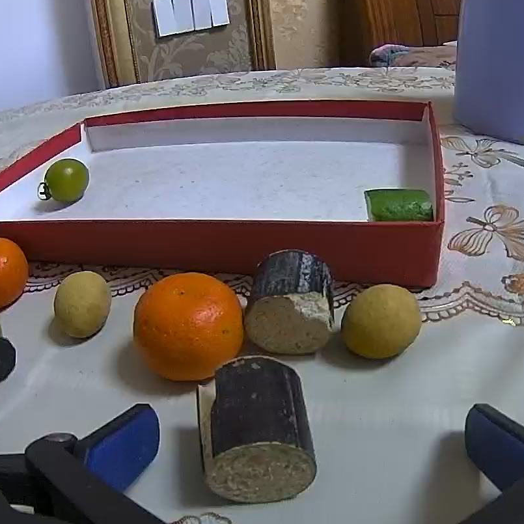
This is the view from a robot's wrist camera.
Query: I need the width of the small yellow-tan round fruit seen at column 381, row 320.
Result: Edge to edge, the small yellow-tan round fruit seen at column 381, row 320 spans 2.9 cm.
Query: What's the depth of the red box in this frame?
Result: The depth at the red box is 32.4 cm.
Query: Quick check: how far is the red box seen at column 204, row 188 from the small yellow-tan round fruit seen at column 381, row 320?
Result: In the real scene, the red box seen at column 204, row 188 and the small yellow-tan round fruit seen at column 381, row 320 are separated by 19.6 cm, point to point.
Query: Please tell me the depth of the green chunk as seen from the camera.
Result: Seen from the camera, the green chunk lies at a depth of 22.3 cm.
